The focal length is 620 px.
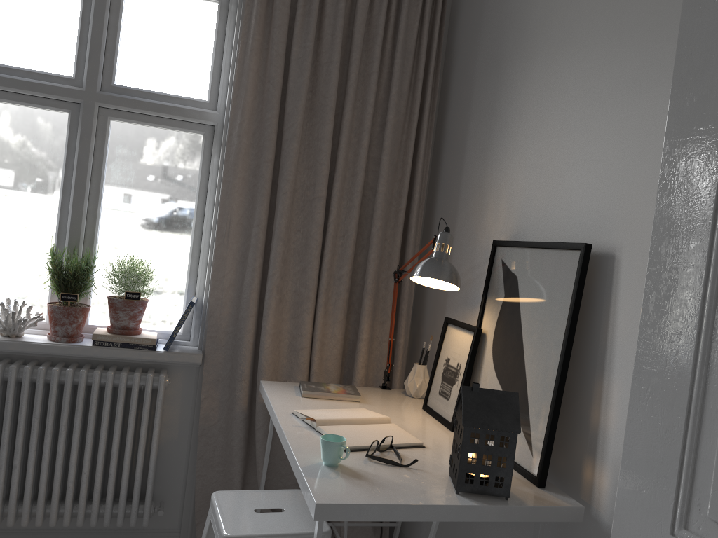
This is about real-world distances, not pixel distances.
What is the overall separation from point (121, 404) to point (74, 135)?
108cm

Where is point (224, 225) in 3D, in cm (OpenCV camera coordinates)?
(-53, -16, 245)

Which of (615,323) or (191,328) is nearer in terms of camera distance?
(615,323)

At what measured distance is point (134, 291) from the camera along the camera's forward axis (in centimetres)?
241

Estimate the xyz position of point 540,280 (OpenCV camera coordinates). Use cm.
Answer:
(50, 4, 170)

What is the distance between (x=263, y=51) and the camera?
8.10ft

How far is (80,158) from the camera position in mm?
2455

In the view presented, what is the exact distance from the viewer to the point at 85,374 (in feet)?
7.60

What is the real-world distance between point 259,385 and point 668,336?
1664 millimetres

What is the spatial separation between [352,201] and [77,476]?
4.99 feet

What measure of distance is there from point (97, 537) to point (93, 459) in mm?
320

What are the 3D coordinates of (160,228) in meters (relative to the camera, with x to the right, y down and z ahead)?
(-0.83, -0.16, 2.60)

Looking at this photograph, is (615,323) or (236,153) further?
(236,153)

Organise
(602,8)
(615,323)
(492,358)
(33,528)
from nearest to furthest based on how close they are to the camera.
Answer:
(615,323)
(602,8)
(492,358)
(33,528)

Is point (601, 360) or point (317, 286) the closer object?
point (601, 360)

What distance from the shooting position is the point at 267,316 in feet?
7.98

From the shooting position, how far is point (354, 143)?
8.46 ft

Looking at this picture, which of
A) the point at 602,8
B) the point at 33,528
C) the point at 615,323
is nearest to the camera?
the point at 615,323

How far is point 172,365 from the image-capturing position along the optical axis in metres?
2.52

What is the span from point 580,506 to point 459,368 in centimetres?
64

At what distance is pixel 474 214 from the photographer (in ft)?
7.48

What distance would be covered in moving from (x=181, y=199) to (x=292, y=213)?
492 mm

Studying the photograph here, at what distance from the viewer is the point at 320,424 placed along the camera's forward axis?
5.86 ft
